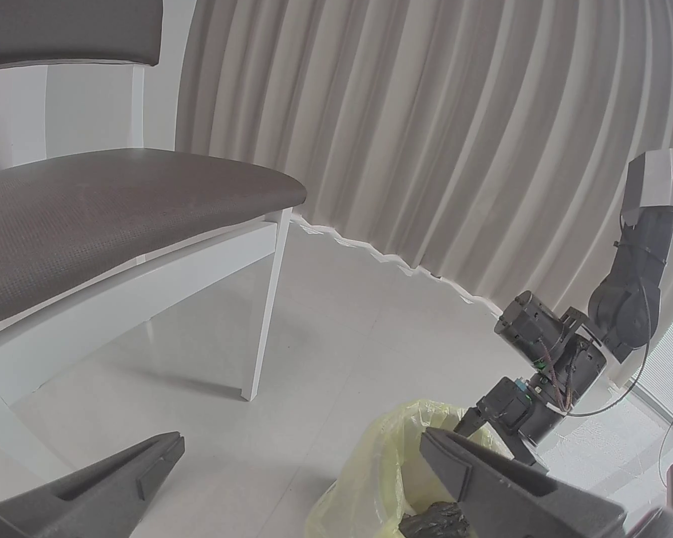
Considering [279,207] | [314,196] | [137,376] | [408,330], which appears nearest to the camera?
[279,207]

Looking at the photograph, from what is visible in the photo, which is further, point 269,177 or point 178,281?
point 269,177

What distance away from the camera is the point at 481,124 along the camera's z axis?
1.119 metres

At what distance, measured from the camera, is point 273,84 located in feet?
4.364

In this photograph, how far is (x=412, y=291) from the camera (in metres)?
1.222

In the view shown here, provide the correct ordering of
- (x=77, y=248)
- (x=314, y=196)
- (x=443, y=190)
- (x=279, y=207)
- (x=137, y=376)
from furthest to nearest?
(x=314, y=196)
(x=443, y=190)
(x=137, y=376)
(x=279, y=207)
(x=77, y=248)

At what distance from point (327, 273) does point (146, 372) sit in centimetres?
80.5

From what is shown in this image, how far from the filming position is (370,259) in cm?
140.4

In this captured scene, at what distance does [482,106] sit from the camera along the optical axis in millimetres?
1055

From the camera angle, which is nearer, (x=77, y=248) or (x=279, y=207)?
(x=77, y=248)

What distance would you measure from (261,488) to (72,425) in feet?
1.320

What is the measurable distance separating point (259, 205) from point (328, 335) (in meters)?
0.586

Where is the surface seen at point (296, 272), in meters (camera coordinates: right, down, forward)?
(-0.162, 0.013, 1.062)

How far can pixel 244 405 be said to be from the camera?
484 millimetres

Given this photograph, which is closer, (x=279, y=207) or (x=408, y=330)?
(x=279, y=207)

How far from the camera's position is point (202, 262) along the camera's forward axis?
0.750 feet

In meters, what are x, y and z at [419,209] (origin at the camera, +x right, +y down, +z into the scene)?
(0.433, -0.312, 1.346)

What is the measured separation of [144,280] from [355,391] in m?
0.576

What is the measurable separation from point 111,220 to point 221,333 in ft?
1.880

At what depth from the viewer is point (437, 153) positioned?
1.226 m

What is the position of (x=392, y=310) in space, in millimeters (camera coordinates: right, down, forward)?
(221, 159, 1016)

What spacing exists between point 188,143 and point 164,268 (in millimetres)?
2015

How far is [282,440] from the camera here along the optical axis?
443mm
